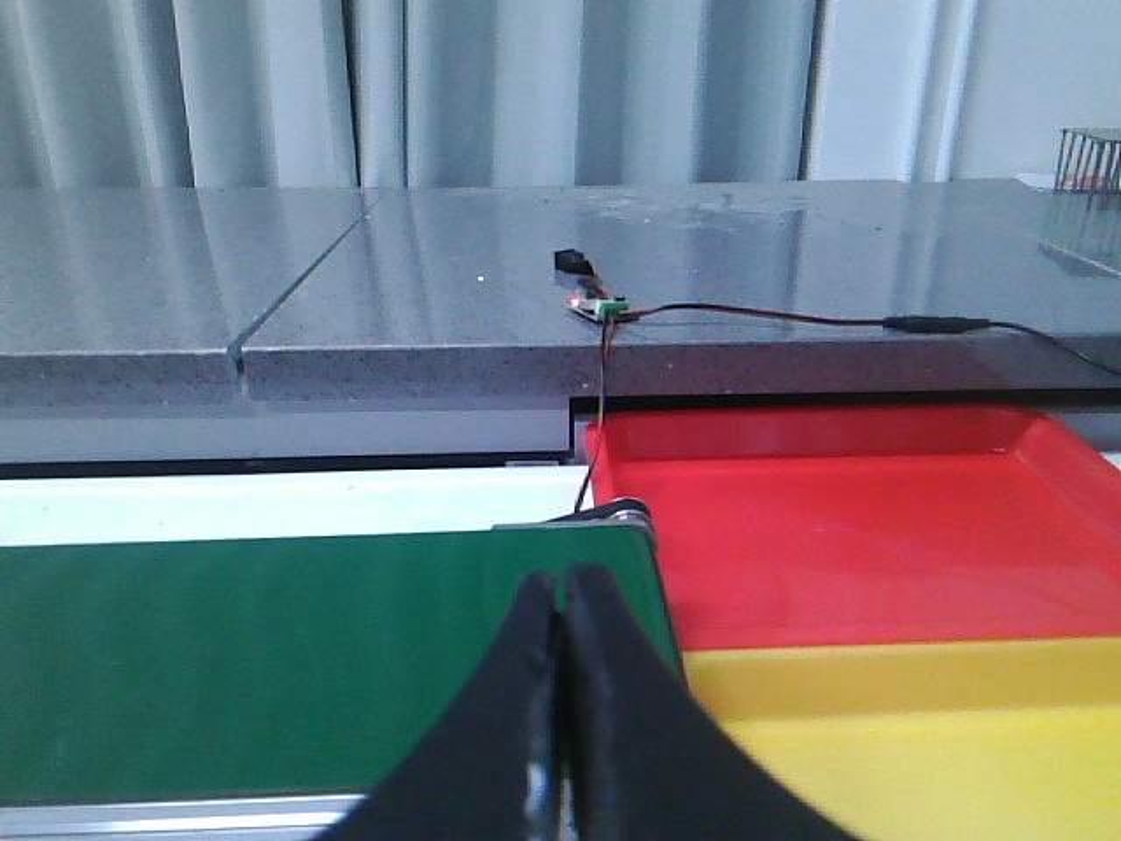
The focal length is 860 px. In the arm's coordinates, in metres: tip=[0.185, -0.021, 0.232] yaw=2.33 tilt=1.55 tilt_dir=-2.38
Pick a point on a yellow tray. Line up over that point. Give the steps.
Yellow tray: pixel (939, 740)
Spot straight below the gripper: below the picture
Offset right in the picture ≈ 0.162 m
Offset up in the picture ≈ 0.203 m
Picture right, in the arm's axes = (cos(yaw), sin(yaw)) = (cos(2.33), sin(2.33)) = (-0.688, 0.725)
Picture up, in the arm's axes = (-sin(yaw), cos(yaw)) = (-0.725, -0.688)
Move = offset right × picture right + offset up × picture up = 0.162 × (-0.688, 0.725) + 0.203 × (-0.725, -0.688) = (-0.259, -0.022) m
New position = tip + move = (0.185, -0.021) + (-0.259, -0.022) = (-0.074, -0.043) m
Distance to move = √((-0.259)² + (-0.022)²) = 0.260 m
Lined up to begin with (within 0.02 m)? 0.260 ≥ 0.02, so no
